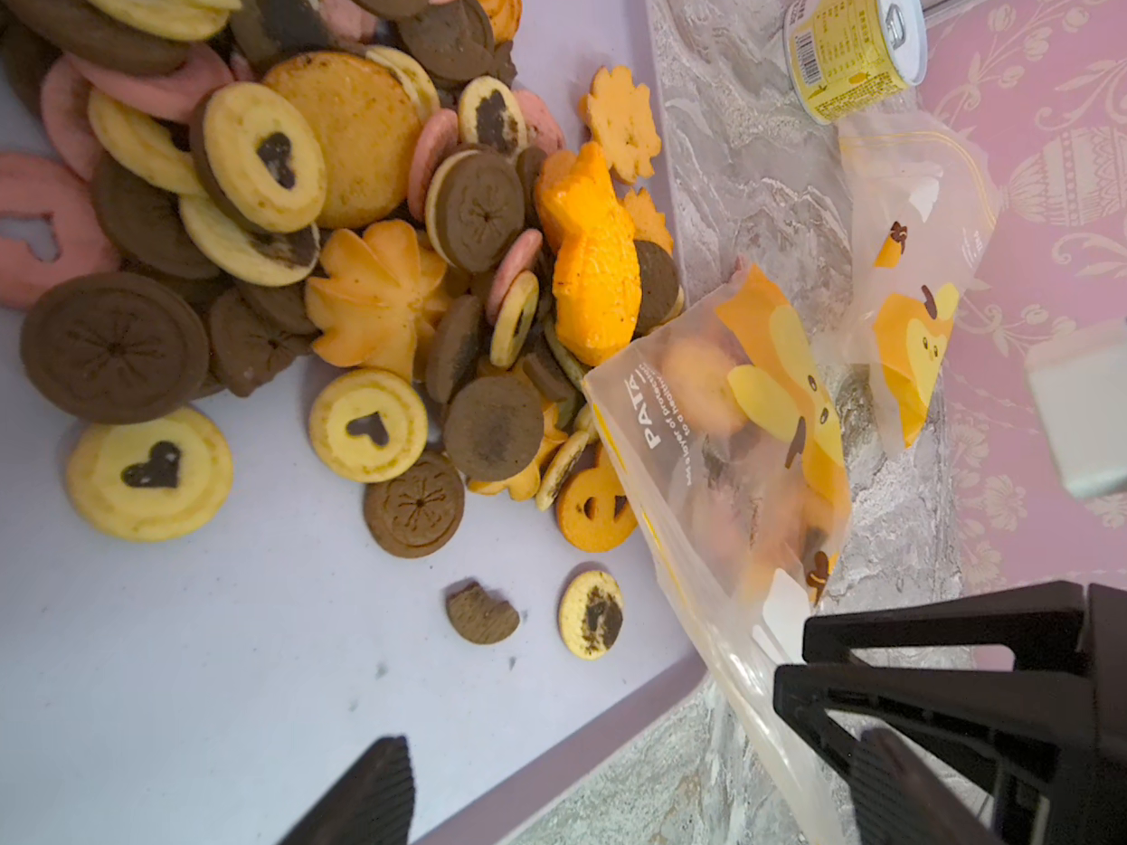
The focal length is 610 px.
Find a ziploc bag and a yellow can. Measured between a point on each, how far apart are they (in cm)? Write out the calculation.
Ziploc bag: at (924, 195), depth ≈ 39.1 cm
Yellow can: at (857, 30), depth ≈ 35.9 cm
Difference across the image ≈ 9.7 cm
Depth difference = 39.1 − 35.9 = 3.2 cm
Straight-line distance = √(difference across the image² + depth difference²) = √(9.7² + 3.2²) = 10.2 cm
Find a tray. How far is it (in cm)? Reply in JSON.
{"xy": [68, 712], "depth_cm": 12.8}
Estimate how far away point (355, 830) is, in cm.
7.6
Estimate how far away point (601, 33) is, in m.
0.26
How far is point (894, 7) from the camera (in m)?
0.37
